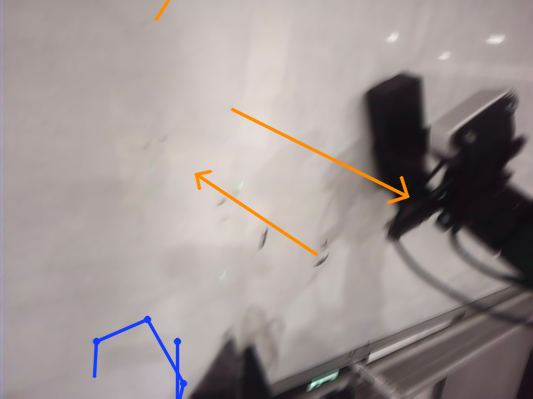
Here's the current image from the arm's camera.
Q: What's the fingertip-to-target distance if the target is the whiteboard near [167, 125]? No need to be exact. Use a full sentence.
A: The Euclidean distance from the gripper fingertips to the whiteboard near [167, 125] is 21 centimeters.
